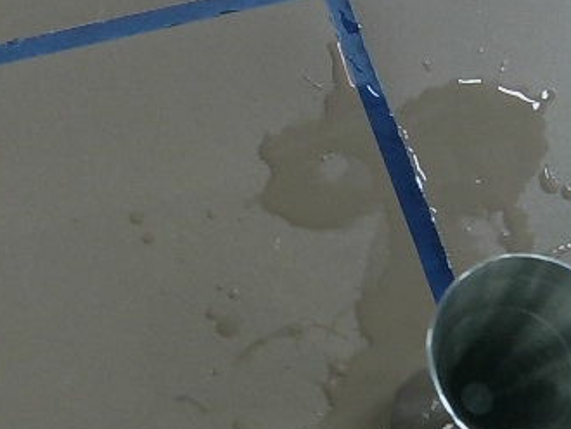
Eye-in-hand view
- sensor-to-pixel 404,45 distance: 13.5 inches
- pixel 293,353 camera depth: 11.6 inches
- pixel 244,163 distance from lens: 12.8 inches
